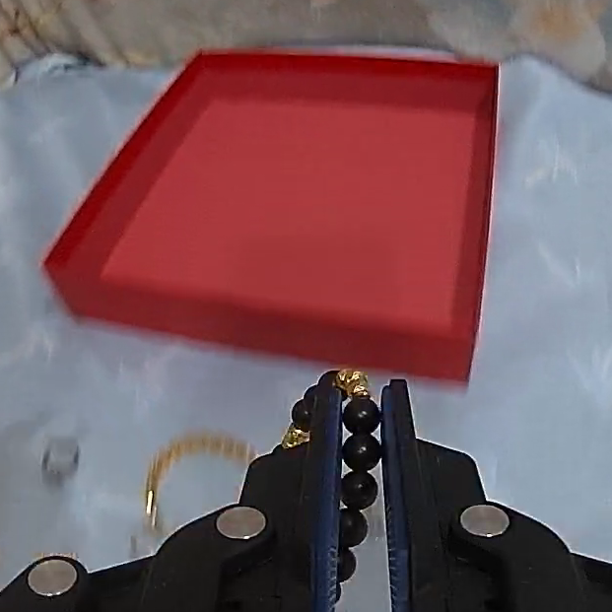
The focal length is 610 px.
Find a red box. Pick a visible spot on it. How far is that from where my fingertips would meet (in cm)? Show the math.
Where the fingertips would meet: at (368, 422), depth ≈ 12.9 cm
Red box: at (302, 207), depth ≈ 40.1 cm
Ahead = object depth - fingertip depth = 40.1 - 12.9 = 27.2 cm
Right of the fingertips ≈ -4.2 cm
Down from the fingertips ≈ -6.7 cm
Total distance = √(ahead² + right² + down²) = √(27.2² + (-4.2)² + (-6.7)²) = 28.3 cm
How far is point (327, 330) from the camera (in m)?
0.286
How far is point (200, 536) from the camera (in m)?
0.075
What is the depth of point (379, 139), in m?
0.444
